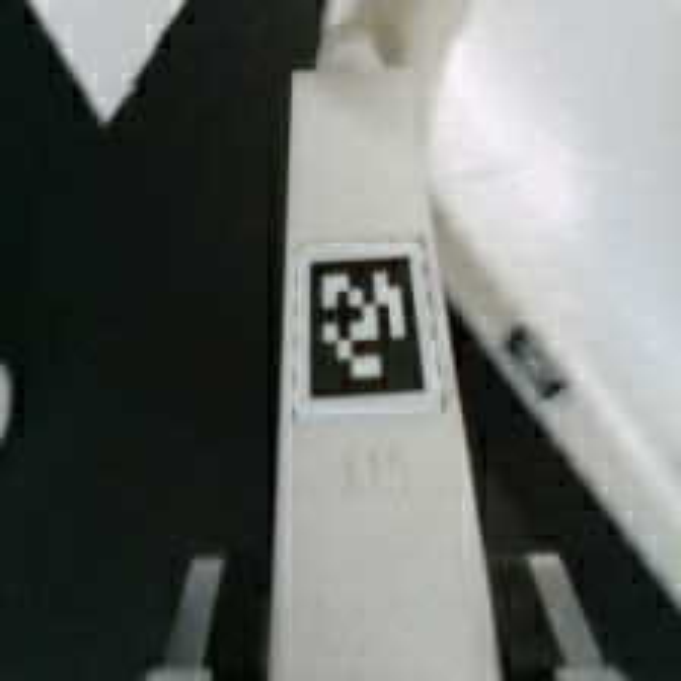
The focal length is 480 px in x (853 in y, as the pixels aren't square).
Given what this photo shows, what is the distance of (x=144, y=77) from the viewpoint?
20.4cm

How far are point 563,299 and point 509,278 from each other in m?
0.021

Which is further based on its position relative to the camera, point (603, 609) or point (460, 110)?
point (460, 110)

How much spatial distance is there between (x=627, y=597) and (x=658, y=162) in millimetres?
99

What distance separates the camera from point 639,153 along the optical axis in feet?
0.647

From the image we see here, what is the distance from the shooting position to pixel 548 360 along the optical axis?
0.571 ft

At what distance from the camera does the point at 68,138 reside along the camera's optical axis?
200mm

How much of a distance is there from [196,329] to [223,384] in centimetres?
1.7

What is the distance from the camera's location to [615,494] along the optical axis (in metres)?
0.174

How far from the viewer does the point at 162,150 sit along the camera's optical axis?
19.9cm

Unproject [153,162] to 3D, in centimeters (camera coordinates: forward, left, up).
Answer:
(19.8, 7.9, 4.0)

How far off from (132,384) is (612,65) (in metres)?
0.209

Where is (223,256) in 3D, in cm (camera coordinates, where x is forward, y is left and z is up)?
(19.3, 4.9, 1.8)

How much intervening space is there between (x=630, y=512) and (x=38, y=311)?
227 millimetres

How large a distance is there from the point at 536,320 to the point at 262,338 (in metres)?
0.106

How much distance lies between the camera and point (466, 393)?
184 millimetres

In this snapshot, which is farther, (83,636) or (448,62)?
(448,62)

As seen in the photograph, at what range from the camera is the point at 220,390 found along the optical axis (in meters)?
0.185

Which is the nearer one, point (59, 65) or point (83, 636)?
point (83, 636)

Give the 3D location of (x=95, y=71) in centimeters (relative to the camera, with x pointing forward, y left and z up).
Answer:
(20.4, 10.6, 6.3)

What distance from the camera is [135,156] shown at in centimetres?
19.9
